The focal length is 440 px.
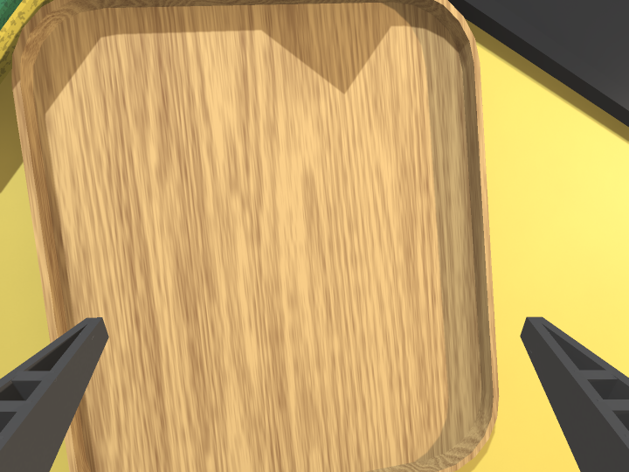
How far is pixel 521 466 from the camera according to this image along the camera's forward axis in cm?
23.8

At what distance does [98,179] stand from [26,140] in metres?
0.029

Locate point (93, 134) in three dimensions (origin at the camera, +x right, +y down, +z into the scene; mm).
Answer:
(-94, -43, 187)

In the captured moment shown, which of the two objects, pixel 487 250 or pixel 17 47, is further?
pixel 487 250

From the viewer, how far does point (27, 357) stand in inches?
7.55

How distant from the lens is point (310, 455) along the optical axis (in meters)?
0.214

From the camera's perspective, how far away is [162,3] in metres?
0.185

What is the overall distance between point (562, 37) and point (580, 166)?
66 mm

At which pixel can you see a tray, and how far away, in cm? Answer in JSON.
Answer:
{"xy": [265, 231], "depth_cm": 20.2}

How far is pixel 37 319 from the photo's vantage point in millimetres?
191

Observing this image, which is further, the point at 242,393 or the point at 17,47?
the point at 242,393

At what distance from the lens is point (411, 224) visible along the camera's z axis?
0.702 feet

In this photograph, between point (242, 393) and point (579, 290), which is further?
point (579, 290)

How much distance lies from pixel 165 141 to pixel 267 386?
0.122m

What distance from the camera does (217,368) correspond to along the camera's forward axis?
20.3 cm

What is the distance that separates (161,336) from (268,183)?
8.4 centimetres

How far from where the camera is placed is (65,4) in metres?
0.173

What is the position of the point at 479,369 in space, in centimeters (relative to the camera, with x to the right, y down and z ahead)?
(8.5, 6.8, 22.6)
